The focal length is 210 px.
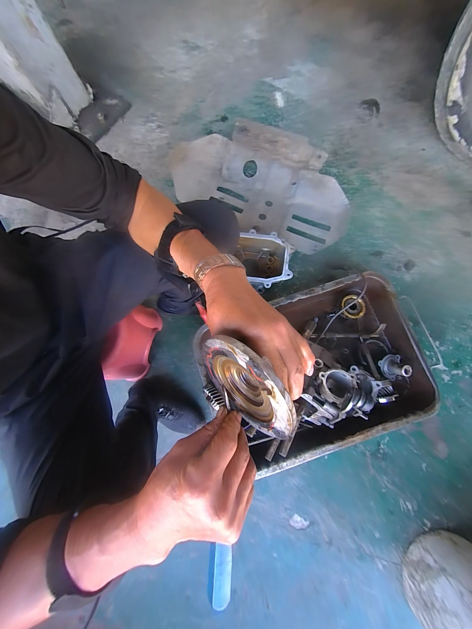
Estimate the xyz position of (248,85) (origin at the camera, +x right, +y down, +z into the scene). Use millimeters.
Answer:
(54, -1007, 912)

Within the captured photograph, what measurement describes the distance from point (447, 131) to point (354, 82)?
449mm

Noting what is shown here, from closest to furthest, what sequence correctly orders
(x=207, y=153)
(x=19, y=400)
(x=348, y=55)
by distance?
1. (x=19, y=400)
2. (x=207, y=153)
3. (x=348, y=55)

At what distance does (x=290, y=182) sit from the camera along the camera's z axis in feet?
2.58

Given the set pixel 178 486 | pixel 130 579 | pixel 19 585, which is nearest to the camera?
pixel 178 486

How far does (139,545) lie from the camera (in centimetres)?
18.5

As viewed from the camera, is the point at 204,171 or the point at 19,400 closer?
the point at 19,400

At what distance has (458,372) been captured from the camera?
26.54 inches

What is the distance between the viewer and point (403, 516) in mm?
596

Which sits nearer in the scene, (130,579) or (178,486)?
(178,486)

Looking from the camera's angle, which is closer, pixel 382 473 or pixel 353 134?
pixel 382 473

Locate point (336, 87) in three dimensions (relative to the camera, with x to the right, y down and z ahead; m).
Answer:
(0.438, -0.986, 0.901)

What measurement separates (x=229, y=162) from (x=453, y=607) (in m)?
1.37

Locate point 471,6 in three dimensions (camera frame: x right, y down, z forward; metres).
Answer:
(0.643, -0.840, 0.566)

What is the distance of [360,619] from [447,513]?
0.36 m

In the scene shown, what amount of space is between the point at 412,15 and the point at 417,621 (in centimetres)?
216.5

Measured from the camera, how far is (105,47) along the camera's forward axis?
0.87 m

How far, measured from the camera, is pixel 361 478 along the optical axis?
62.2cm

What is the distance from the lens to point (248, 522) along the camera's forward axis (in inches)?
23.95

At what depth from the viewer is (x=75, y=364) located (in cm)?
37.6

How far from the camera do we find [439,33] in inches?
35.91

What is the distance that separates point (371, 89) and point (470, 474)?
148.1cm

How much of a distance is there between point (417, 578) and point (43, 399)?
0.96 meters
